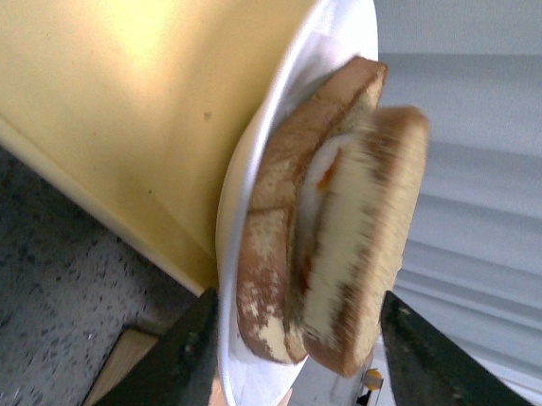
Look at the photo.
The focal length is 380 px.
**Question:** Relative to the hand, does the plate near column 338, row 30 fall on the left or right?
**Answer:** right

**Question:** How much more must the gripper move forward for its fingers to be level with the plate near column 338, row 30?
**Answer:** 0.101 m

**Question:** Looking at the wrist camera feed, what's the up/down separation between the plate near column 338, row 30 and the gripper's pointing line?
**Answer:** up: 0.062 m

